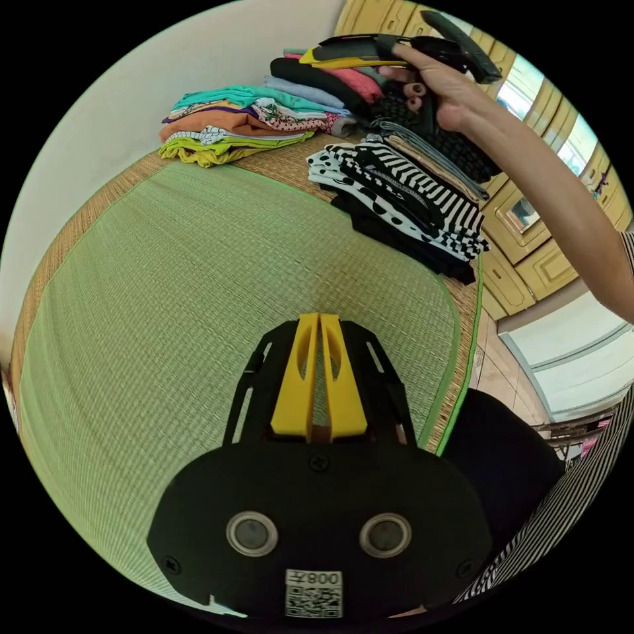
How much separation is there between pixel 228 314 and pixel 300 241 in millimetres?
94

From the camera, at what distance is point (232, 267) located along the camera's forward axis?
142 millimetres

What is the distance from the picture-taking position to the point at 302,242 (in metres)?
0.166

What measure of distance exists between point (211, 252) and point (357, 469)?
0.183 meters

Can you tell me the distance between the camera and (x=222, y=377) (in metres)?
0.113

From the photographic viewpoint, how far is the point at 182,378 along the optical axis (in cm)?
10.7

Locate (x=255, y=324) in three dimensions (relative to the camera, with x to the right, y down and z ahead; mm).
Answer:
(-48, 2, 131)

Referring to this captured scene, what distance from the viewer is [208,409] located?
0.103m

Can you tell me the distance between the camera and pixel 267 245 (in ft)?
0.515

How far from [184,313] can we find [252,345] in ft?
0.208

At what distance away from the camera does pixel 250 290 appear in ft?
0.455

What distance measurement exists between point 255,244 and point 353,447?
168 mm

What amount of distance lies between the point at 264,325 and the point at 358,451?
10.5 centimetres

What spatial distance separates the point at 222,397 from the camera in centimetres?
10.8

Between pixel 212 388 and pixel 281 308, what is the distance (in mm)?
77

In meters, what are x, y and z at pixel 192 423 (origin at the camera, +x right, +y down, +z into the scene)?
(-0.088, 0.069, 0.097)

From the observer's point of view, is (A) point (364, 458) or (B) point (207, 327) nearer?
(A) point (364, 458)

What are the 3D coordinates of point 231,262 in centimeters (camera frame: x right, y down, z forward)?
(-7.7, -5.1, 14.4)

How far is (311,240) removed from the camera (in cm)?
16.9
